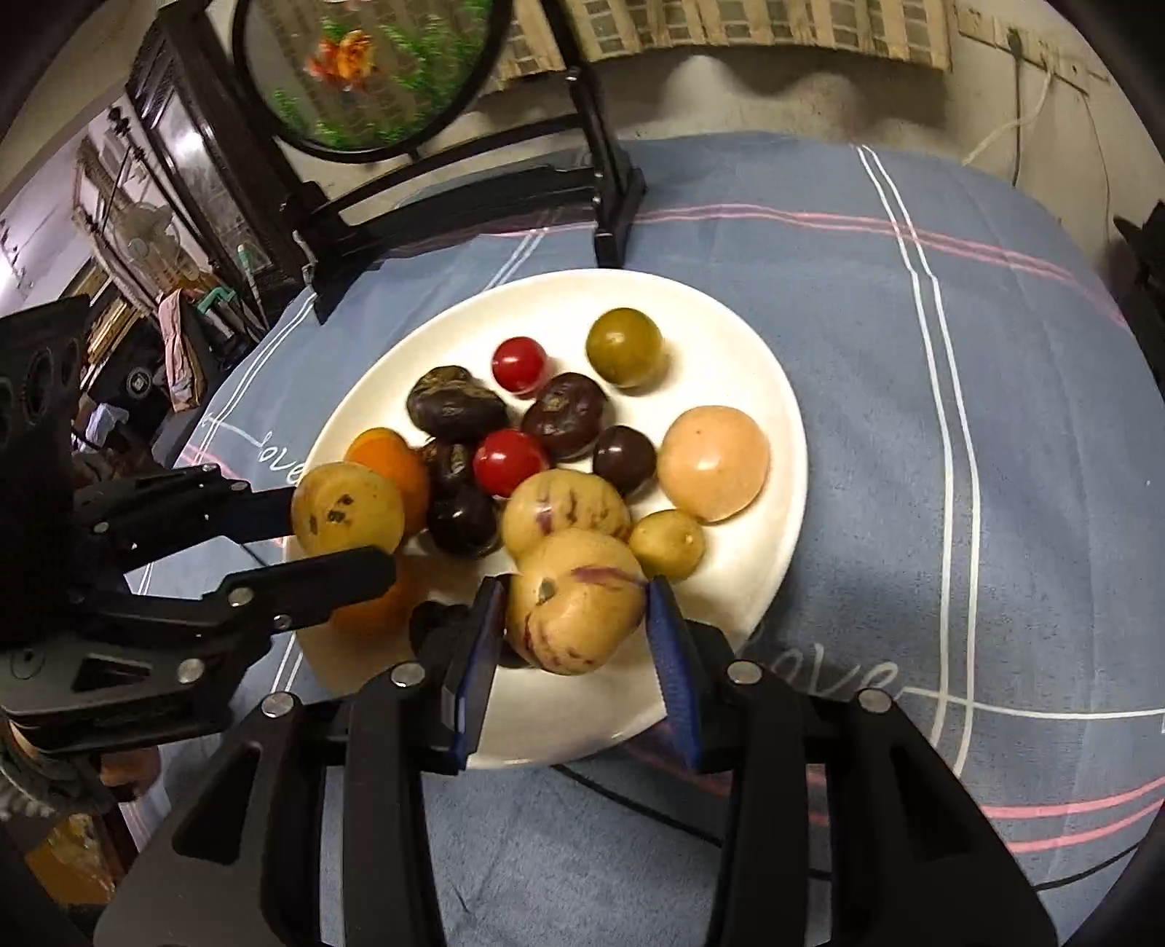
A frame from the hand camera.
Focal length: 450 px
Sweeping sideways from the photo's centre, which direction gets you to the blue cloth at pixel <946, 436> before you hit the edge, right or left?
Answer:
right
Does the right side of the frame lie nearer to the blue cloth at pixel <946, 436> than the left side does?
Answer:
yes
